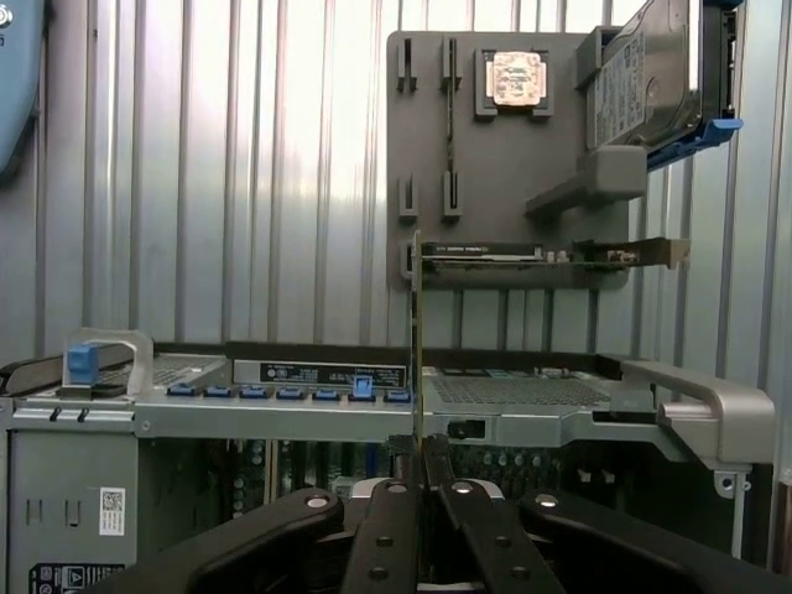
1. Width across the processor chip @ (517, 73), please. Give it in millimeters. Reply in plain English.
About 48 millimeters.
